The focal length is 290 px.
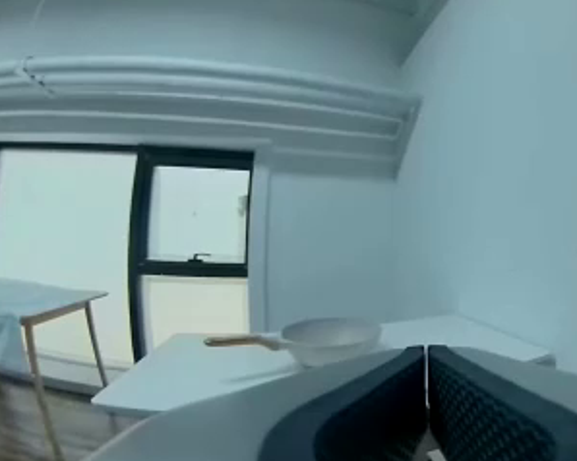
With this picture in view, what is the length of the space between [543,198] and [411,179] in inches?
44.86

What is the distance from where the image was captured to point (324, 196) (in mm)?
2093

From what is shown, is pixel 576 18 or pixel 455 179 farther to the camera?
pixel 455 179

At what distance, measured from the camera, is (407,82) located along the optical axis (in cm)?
185.5

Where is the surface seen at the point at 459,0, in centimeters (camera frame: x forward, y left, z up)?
(110.4, -79.4, 125.2)

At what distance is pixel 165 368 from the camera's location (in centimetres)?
82.8

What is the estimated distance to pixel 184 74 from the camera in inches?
64.26

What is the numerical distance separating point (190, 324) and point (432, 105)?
2298mm

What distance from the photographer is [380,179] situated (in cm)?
208.7

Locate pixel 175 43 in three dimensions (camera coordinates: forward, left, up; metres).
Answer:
(2.002, 0.906, 1.276)

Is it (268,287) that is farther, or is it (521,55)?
(268,287)

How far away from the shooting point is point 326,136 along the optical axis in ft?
6.901

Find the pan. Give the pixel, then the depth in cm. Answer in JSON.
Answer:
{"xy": [322, 338], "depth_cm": 101.1}

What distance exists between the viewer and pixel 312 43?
2.004 metres

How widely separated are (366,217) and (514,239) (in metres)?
1.309

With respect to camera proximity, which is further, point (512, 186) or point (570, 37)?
point (512, 186)

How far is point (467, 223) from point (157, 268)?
2.156 meters

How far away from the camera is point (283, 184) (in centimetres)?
210.2
